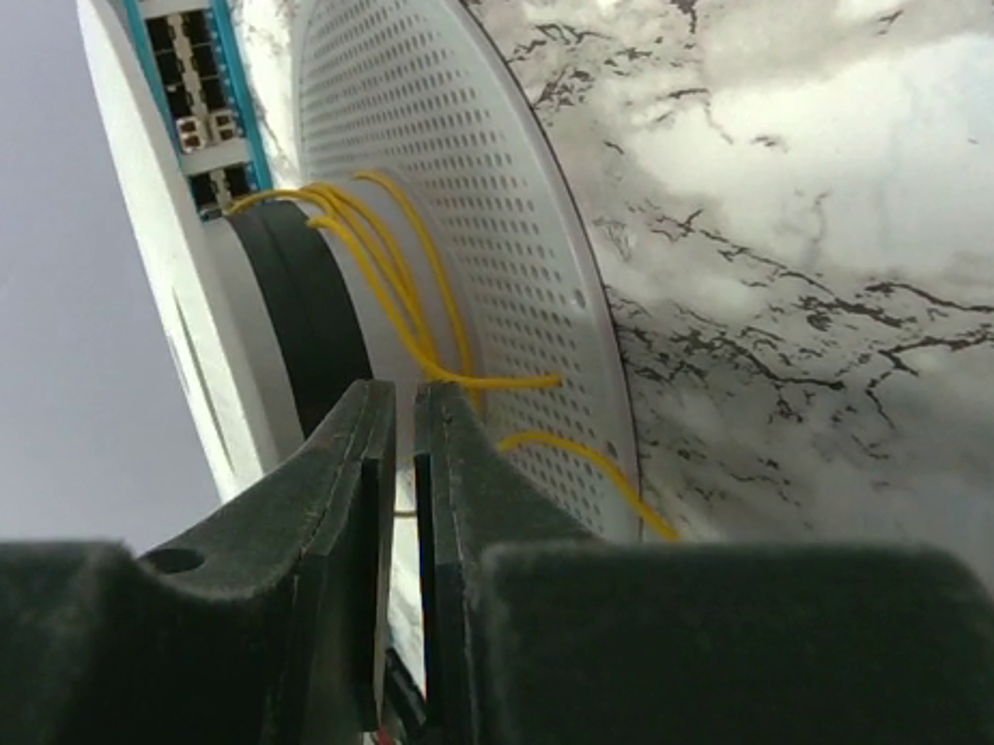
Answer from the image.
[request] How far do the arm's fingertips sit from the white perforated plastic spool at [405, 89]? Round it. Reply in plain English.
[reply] Straight-line range from the fingertips to the white perforated plastic spool at [405, 89]: 9 cm.
